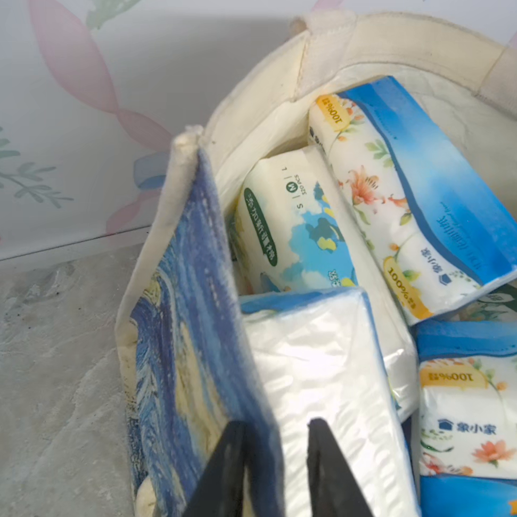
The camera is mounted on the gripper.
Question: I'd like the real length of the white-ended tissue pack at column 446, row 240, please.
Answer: about 0.134m

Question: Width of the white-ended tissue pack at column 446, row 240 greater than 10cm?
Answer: nope

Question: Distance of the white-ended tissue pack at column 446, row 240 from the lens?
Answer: about 0.177m

